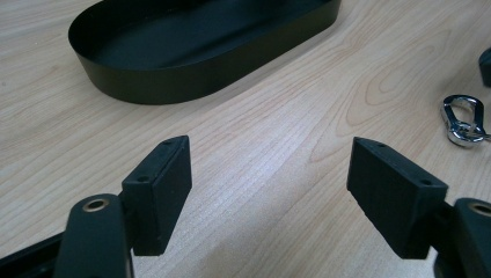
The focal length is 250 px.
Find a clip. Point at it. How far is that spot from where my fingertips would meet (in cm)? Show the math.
Where the fingertips would meet: at (267, 155), depth ~ 11.4 cm
Clip: at (466, 133), depth ~ 16.0 cm
Ahead = object depth - fingertip depth = 16.0 - 11.4 = 4.6 cm
Right of the fingertips ~ 13.2 cm
Down from the fingertips ~ -1.1 cm
Distance = sqrt(ahead**2 + right**2 + down**2) = sqrt(4.6**2 + 13.2**2 + (-1.1)**2) = 14.0 cm
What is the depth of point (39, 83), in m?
0.207
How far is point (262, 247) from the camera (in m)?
0.123
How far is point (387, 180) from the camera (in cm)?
7.7
